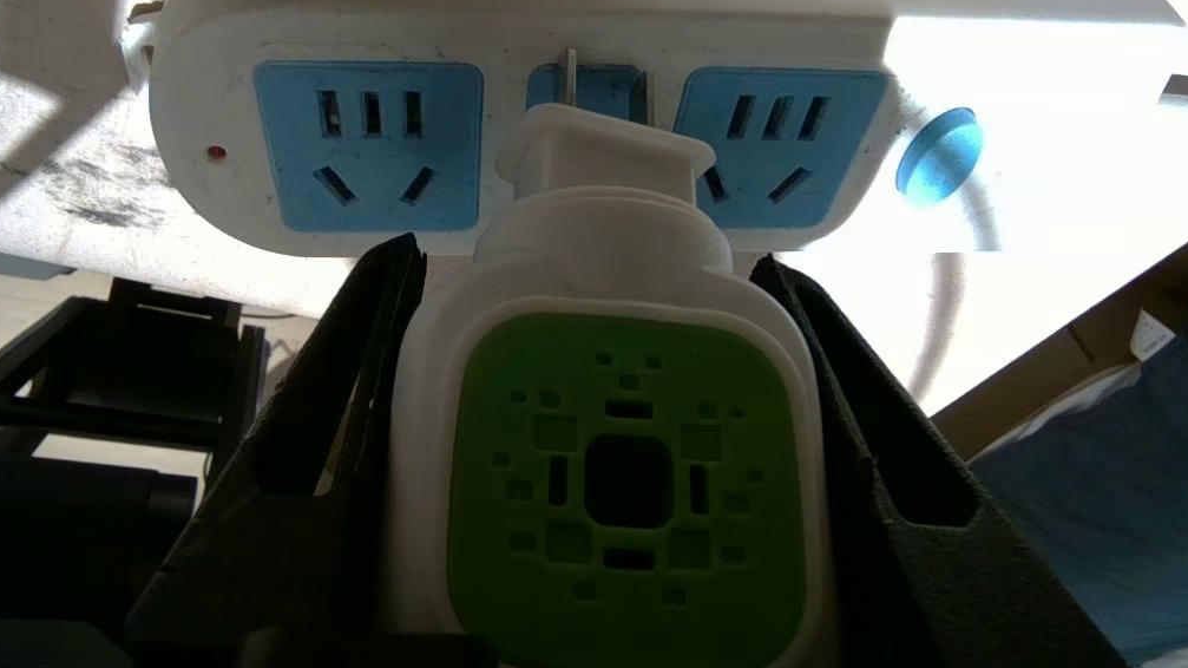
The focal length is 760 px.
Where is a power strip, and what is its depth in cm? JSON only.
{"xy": [349, 51], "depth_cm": 11.3}
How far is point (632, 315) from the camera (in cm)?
8.1
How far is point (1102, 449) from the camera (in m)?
1.029
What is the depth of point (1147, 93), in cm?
13.0
